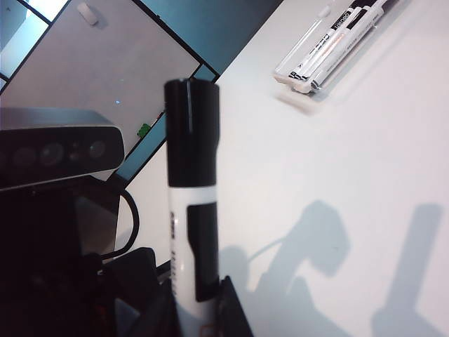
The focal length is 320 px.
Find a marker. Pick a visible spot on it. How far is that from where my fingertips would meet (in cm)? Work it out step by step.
Where the fingertips would meet: pixel (198, 291), depth: about 9.6 cm
Marker: pixel (192, 126), depth: about 8.2 cm
Forward = object depth - fingertip depth = 8.2 - 9.6 = -1.4 cm
Right of the fingertips: about 0.0 cm
Down from the fingertips: about -4.8 cm
Distance = sqrt(forward^2 + right^2 + down^2) = sqrt((-1.4)^2 + 0.0^2 + (-4.8)^2) = 5.0 cm
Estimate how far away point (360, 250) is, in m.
0.214
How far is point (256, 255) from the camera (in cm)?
28.7
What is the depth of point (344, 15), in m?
0.401
